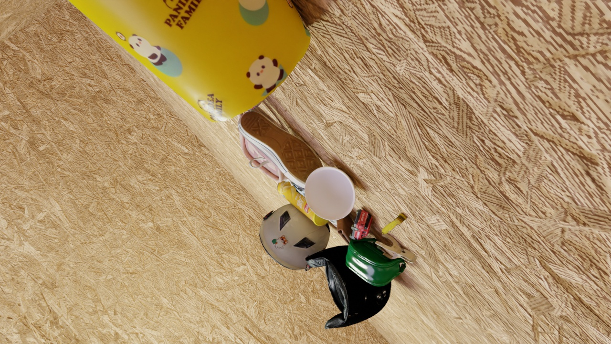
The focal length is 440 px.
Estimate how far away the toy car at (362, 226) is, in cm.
106.8
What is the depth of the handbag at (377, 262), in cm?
110.1
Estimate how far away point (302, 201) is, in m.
1.34
